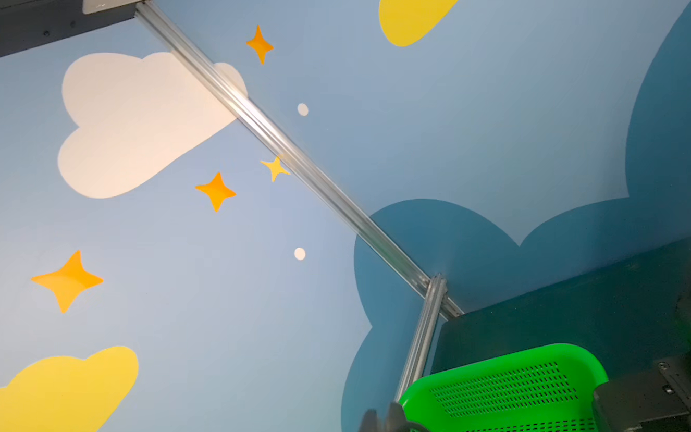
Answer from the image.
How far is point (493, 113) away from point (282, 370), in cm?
55 cm
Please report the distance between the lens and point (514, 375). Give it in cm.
51 cm
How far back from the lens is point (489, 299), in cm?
82 cm
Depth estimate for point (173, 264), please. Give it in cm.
59 cm
